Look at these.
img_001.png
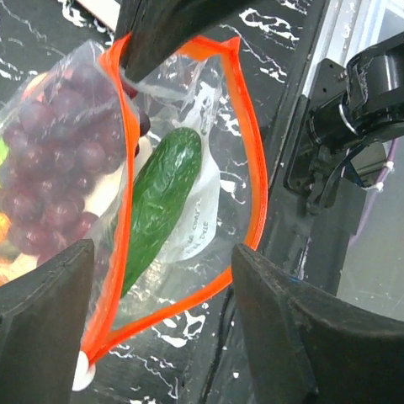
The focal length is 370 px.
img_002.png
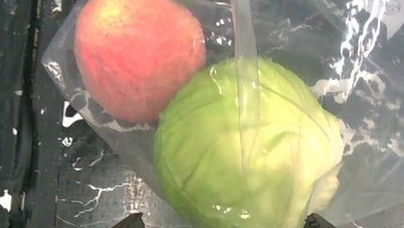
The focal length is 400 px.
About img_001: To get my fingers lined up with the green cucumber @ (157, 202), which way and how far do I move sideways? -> 4 millimeters to the left.
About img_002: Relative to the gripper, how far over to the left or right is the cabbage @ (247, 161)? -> 11 millimeters to the right.
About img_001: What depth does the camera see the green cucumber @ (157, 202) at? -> 249 millimeters.
